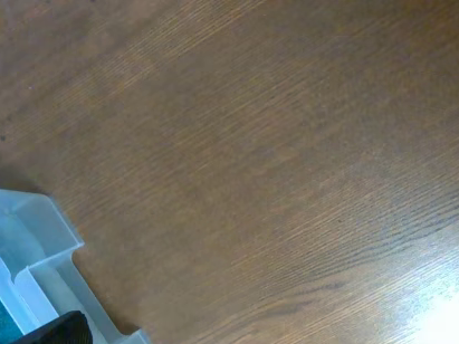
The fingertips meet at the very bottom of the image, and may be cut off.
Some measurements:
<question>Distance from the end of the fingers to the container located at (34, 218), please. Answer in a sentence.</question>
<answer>The container located at (34, 218) sits 331 mm from the gripper's fingertips.</answer>
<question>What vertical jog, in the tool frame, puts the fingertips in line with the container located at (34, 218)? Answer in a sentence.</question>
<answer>The gripper's vertical error to the container located at (34, 218), expressed in its own frame, is 87 mm down.</answer>
